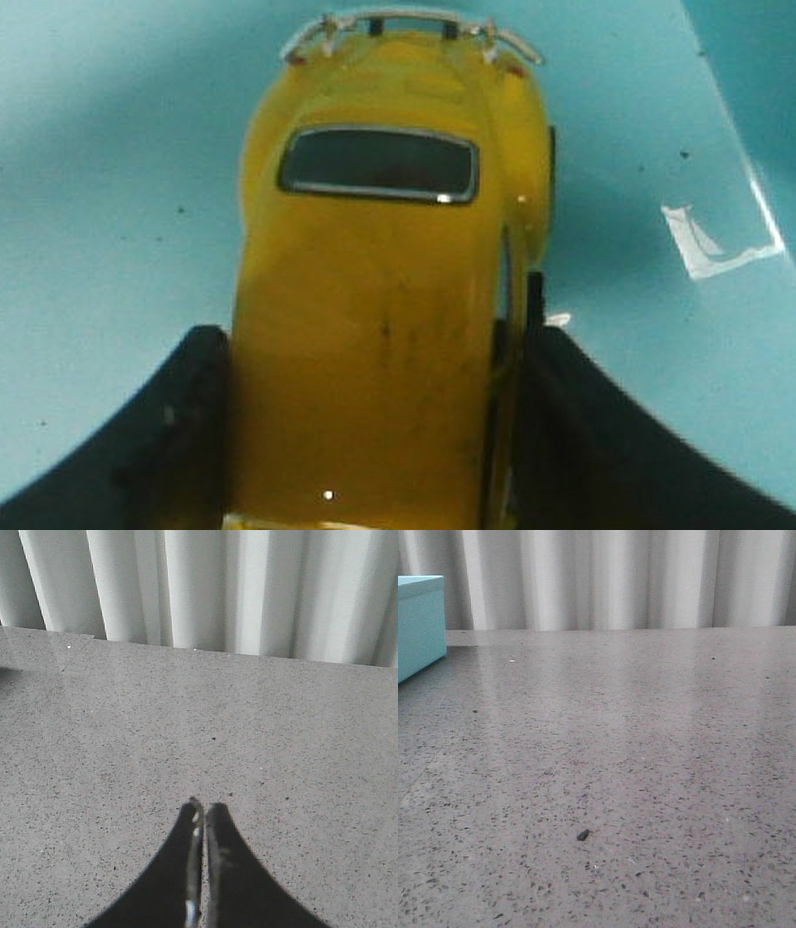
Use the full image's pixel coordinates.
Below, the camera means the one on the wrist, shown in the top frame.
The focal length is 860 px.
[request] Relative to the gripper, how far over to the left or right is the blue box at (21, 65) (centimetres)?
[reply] 6.6 cm to the left
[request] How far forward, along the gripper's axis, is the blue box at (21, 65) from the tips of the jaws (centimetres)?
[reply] approximately 7.0 cm
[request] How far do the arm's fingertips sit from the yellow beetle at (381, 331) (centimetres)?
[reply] approximately 2.3 cm
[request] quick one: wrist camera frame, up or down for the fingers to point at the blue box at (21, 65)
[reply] up
